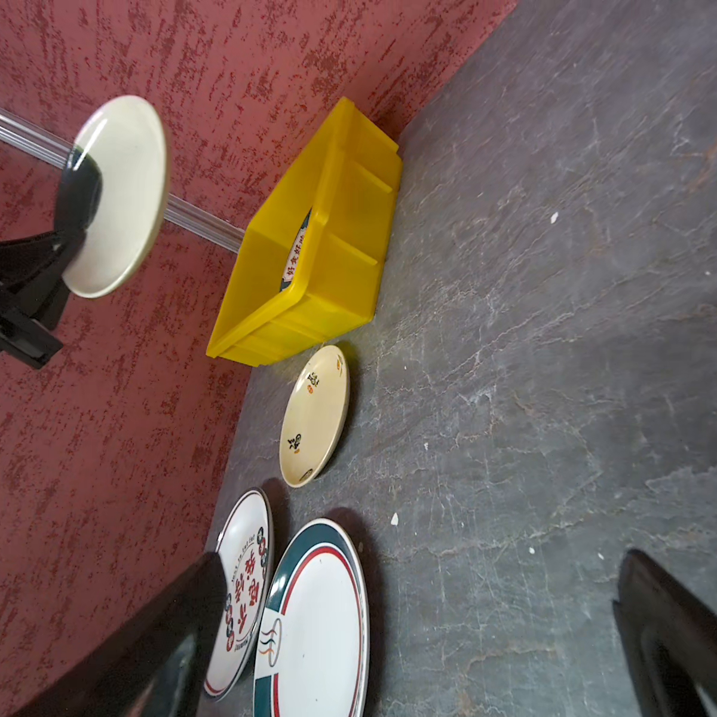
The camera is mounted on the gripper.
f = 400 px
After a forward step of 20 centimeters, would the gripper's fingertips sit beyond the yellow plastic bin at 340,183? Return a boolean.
false
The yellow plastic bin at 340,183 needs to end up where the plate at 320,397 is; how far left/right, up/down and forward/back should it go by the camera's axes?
left by 3.4 centimeters; down by 22.1 centimeters; forward by 5.3 centimeters
